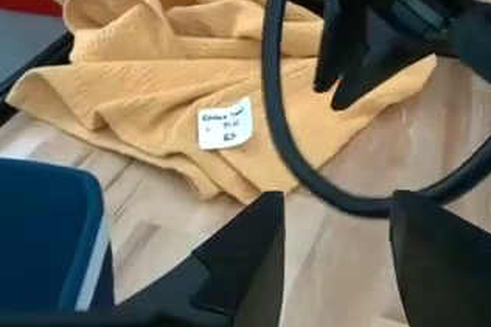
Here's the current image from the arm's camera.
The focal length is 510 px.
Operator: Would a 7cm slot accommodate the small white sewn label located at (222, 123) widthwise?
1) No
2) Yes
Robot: 2)
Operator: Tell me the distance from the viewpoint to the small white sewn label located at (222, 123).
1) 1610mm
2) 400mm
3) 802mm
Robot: 2)
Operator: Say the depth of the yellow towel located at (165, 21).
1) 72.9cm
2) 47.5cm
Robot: 2)
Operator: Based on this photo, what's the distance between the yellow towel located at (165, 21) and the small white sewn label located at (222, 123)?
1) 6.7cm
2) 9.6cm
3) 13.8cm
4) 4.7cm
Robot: 3)
